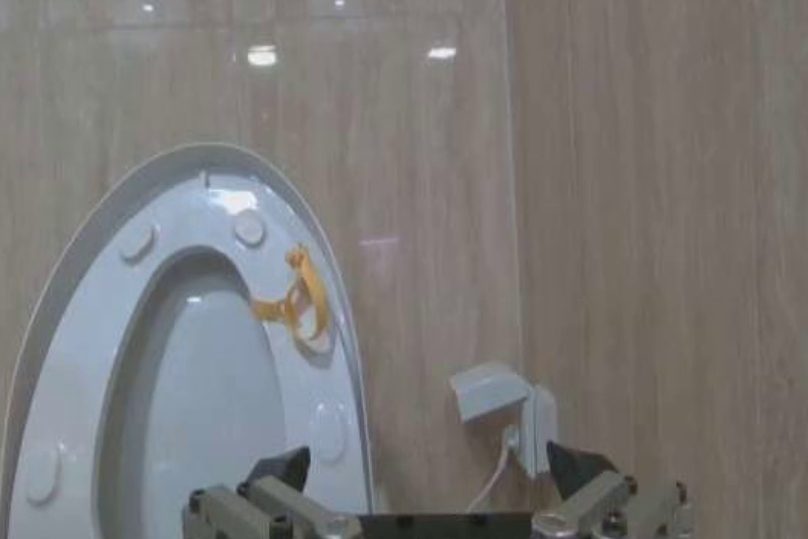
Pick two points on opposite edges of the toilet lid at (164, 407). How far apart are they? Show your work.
Real size ≈ 37.2 cm
Endpoints: (9, 407), (363, 407)
Apparent size = 363 - 9 = 354 px
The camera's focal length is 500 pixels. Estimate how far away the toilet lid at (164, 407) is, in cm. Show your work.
Depth = focal length × real size / apparent size = 500 × 37.2 / 354 = 52.5 cm
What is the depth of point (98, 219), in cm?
58.3
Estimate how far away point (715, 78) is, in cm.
40.5
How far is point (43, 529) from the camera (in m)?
0.501
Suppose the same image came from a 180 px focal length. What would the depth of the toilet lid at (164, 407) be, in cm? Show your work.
Depth = focal length × real size / apparent size = 180 × 37.2 / 354 = 18.9 cm
